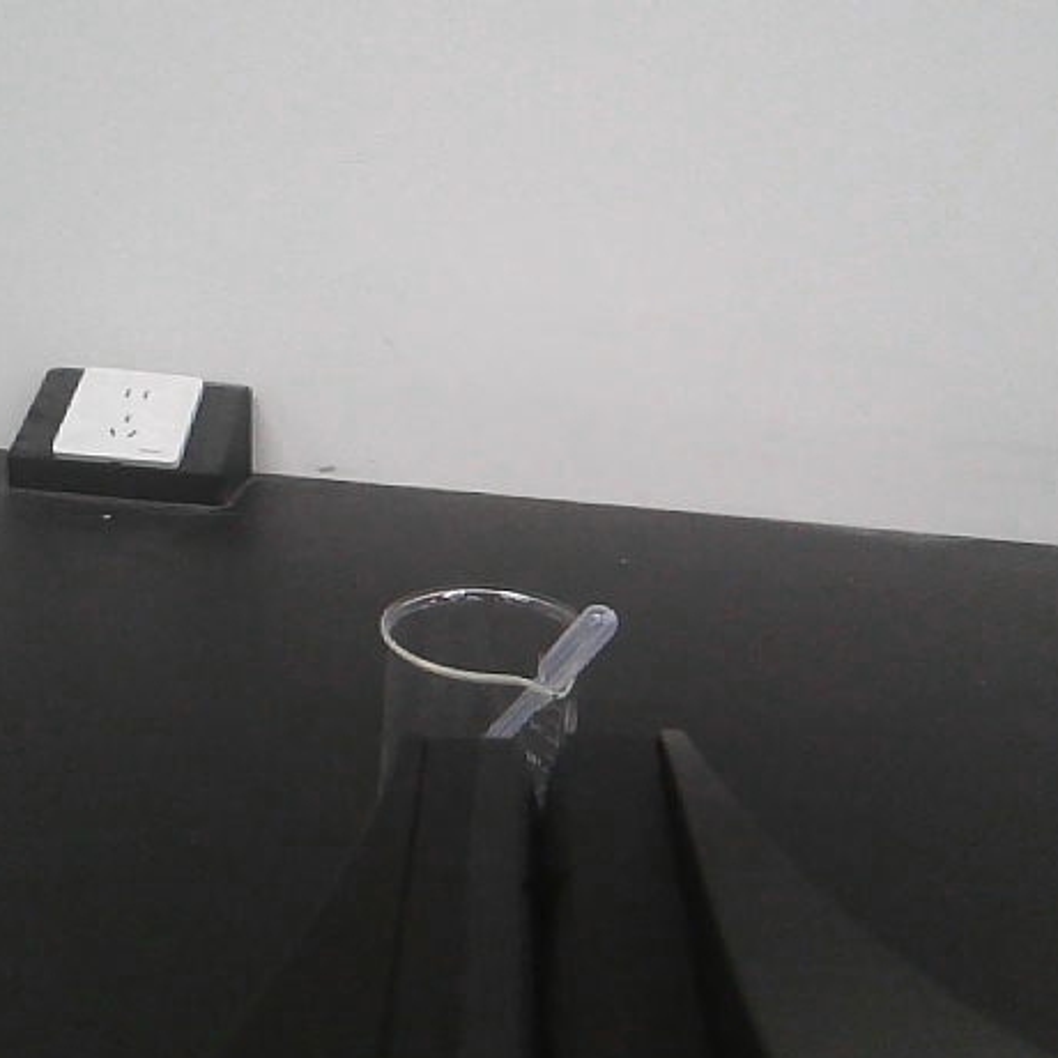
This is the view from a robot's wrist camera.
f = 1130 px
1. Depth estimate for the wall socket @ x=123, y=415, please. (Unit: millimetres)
about 793 millimetres
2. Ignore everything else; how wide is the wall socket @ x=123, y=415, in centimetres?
about 8.3 centimetres
